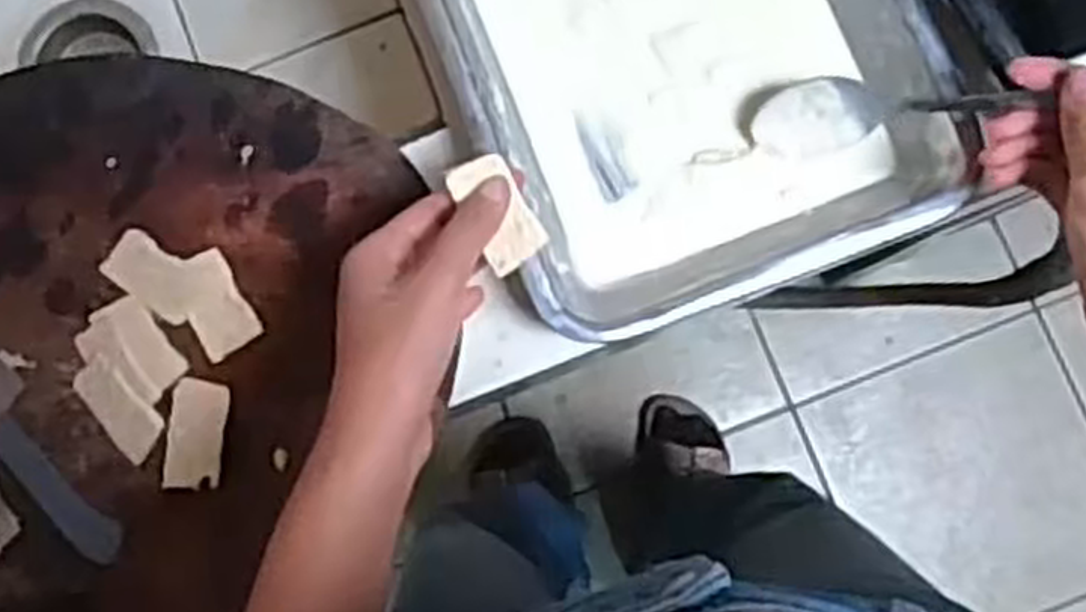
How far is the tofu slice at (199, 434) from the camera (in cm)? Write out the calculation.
Endpoints: (203, 379), (187, 491)
Real span: about 5.1 cm
Apparent span = sqrt((203 - 187)^2 + (491 - 379)^2) = 113 px
Focal length: about 1190 px
Depth = focal length * real span / apparent span = 1190 * 5.1 / 113 = 53.7 cm
